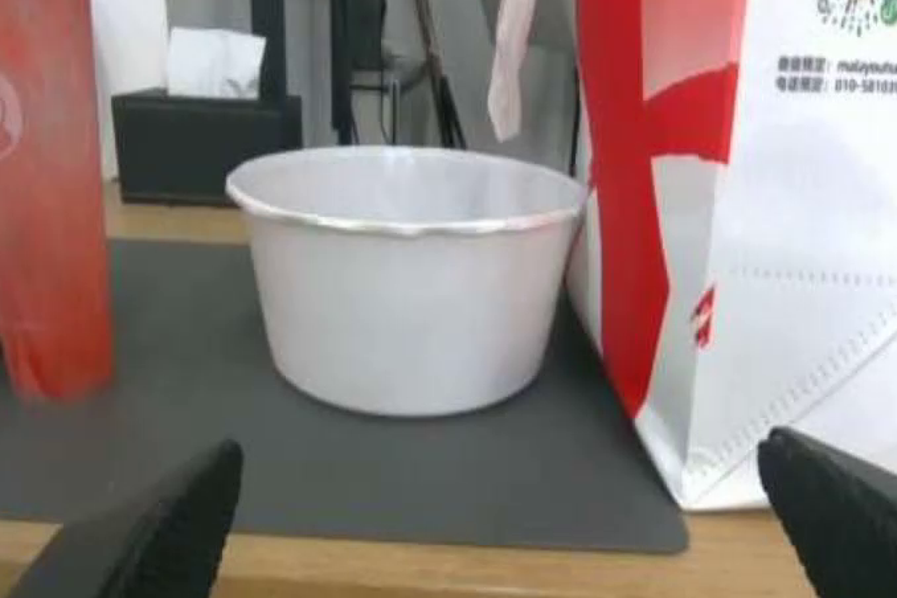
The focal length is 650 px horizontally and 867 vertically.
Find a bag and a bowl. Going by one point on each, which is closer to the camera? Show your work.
Bag: pixel (869, 201), depth ≈ 27.4 cm
Bowl: pixel (412, 279), depth ≈ 33.6 cm
Depths: 27.4 < 33.6
Closer: bag
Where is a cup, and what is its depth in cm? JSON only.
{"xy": [23, 162], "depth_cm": 33.0}
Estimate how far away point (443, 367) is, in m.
0.362
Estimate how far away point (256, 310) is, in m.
0.511
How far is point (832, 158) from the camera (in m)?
0.271
